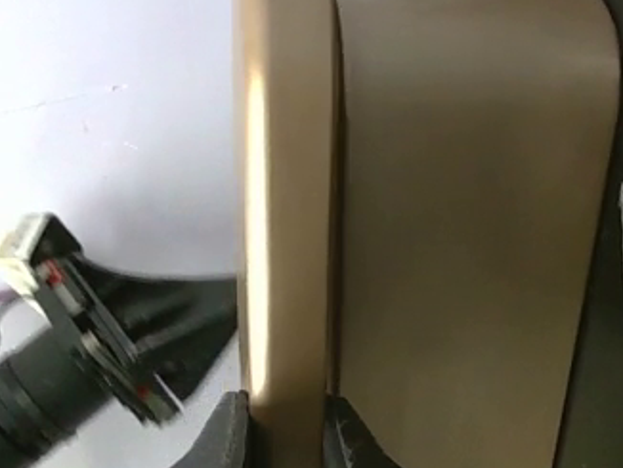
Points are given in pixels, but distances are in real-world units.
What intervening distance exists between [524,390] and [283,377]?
2.40 inches

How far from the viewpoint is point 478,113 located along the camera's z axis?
130mm

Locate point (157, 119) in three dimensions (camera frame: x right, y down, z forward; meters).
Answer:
(-0.102, -0.075, 0.506)

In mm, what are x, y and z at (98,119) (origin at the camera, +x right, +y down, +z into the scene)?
(-141, -75, 503)

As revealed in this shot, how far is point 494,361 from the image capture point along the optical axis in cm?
14.7

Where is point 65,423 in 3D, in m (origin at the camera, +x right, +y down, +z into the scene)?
(-0.134, 0.103, 0.396)

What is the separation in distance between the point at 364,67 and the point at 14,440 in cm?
34.0

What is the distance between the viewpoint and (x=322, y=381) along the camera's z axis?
0.117 meters

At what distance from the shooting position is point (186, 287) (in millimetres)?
403

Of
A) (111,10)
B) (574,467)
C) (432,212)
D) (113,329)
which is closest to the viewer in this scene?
(432,212)

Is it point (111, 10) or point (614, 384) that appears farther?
point (111, 10)

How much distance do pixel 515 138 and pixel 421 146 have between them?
0.056 ft

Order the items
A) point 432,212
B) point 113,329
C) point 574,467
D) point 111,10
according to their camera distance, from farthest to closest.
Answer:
point 111,10 > point 113,329 > point 574,467 > point 432,212

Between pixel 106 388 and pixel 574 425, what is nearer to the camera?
pixel 574 425

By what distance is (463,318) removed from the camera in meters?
0.142

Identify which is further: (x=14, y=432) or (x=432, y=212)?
(x=14, y=432)

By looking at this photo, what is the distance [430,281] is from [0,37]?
0.442 metres

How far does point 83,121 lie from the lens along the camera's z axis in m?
0.503

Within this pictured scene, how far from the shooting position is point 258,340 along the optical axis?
4.53 inches

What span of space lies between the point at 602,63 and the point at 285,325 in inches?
2.91

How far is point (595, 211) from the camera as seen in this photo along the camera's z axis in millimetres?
142

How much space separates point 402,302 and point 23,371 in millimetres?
309

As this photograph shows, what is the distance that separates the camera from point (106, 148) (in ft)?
1.658
